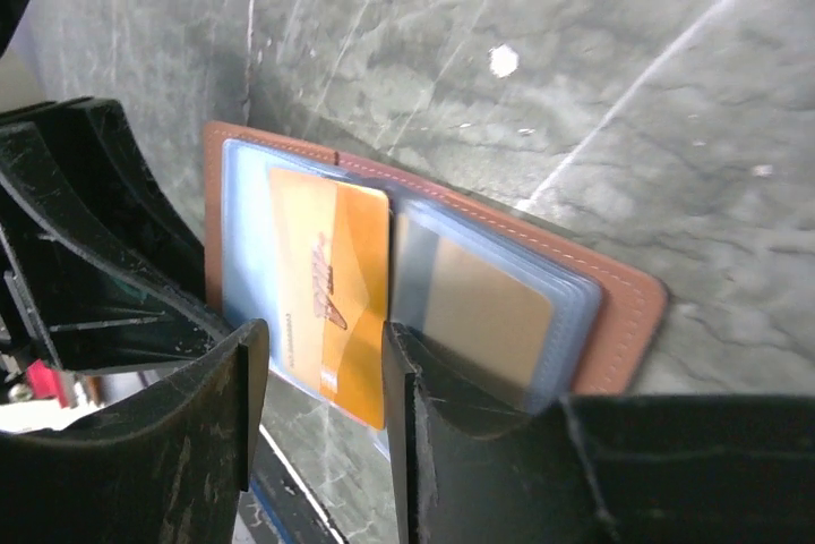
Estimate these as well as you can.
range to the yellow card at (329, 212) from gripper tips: 3.7cm
